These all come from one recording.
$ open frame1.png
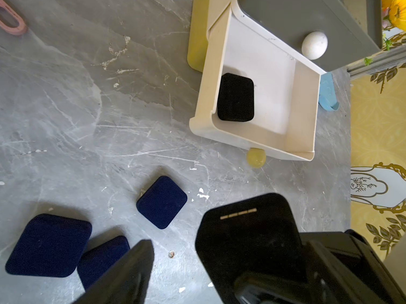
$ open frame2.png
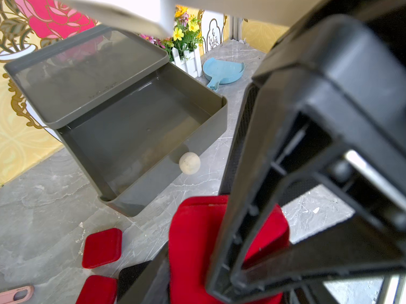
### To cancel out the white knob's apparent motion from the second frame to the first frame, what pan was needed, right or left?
right

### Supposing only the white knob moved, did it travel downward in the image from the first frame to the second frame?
yes

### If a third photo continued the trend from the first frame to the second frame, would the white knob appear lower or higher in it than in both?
lower

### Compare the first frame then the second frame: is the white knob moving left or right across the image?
left

